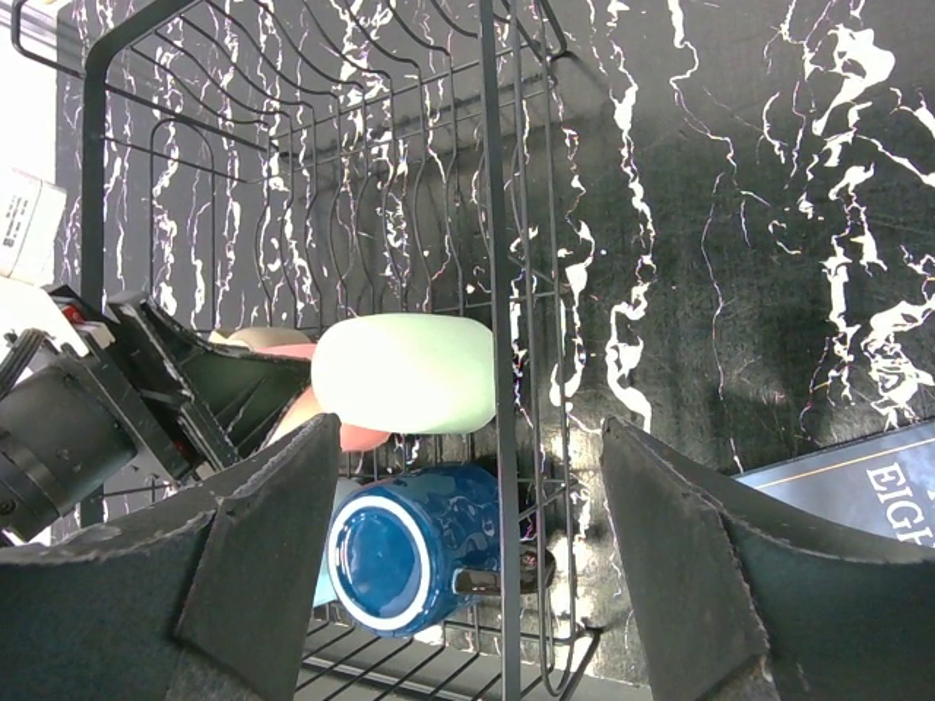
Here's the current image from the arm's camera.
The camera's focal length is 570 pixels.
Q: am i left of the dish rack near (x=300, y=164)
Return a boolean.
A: false
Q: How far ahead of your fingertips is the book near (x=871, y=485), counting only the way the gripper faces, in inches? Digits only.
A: 1.9
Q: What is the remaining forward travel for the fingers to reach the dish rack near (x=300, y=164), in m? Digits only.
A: 0.373
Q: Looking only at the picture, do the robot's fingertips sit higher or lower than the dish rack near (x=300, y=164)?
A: lower
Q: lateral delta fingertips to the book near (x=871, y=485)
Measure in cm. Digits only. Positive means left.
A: -19.7
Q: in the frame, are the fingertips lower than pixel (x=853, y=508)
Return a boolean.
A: false
